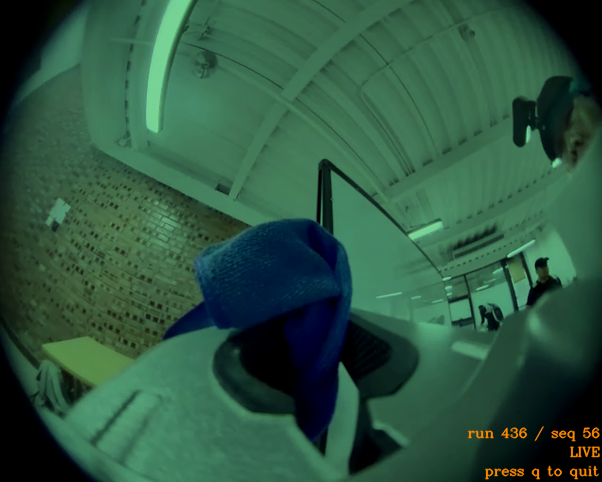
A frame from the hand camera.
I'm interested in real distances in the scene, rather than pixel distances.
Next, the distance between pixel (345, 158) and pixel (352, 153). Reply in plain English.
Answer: distance from pixel (345, 158) to pixel (352, 153) is roughly 0.08 metres
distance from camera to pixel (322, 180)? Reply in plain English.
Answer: In camera coordinates, pixel (322, 180) has a depth of 0.21 metres.
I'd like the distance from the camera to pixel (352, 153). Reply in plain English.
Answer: Pixel (352, 153) has a depth from the camera of 1.25 metres.
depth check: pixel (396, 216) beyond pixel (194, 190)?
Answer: yes
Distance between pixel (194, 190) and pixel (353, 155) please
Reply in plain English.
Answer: distance from pixel (194, 190) to pixel (353, 155) is roughly 1.78 metres
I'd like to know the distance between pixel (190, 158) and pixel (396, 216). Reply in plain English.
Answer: The real-world distance between pixel (190, 158) and pixel (396, 216) is approximately 2.85 metres.
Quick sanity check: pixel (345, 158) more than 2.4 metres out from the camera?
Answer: no
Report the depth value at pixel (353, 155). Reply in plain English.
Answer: Looking through the camera, pixel (353, 155) is about 1.26 metres away.
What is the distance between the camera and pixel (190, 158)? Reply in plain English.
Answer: As far as I can tell, pixel (190, 158) is 1.30 metres from the camera.
